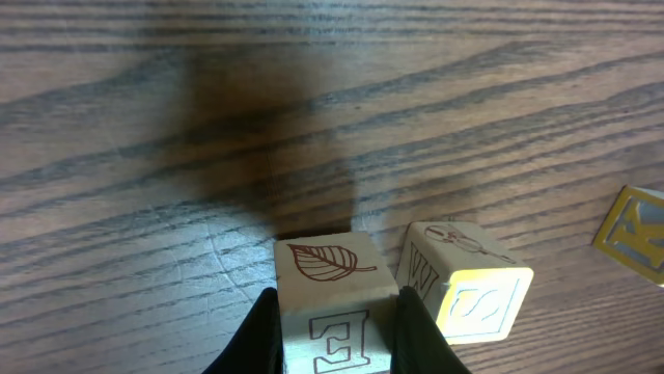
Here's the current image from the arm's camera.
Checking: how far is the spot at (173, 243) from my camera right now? 11 cm
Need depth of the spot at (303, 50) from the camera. 9 cm
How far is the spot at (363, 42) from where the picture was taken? 10 cm
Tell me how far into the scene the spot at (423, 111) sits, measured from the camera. 11 cm
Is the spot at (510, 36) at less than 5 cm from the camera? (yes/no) no
